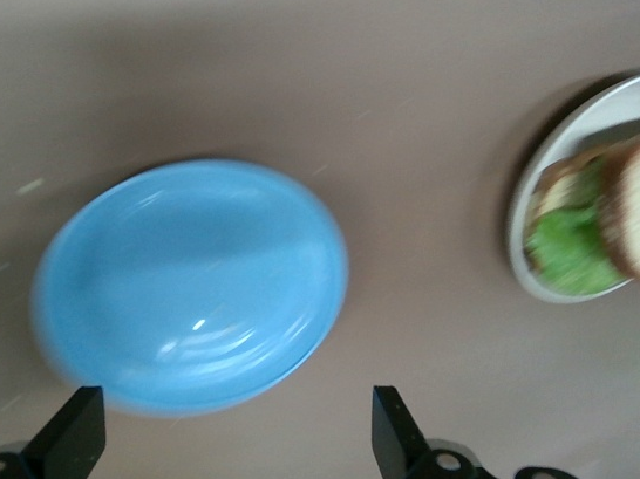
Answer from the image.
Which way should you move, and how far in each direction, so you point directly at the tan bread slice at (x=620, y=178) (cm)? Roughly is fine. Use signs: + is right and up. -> +28, +8
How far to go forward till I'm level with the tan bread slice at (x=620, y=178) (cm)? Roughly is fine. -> 18
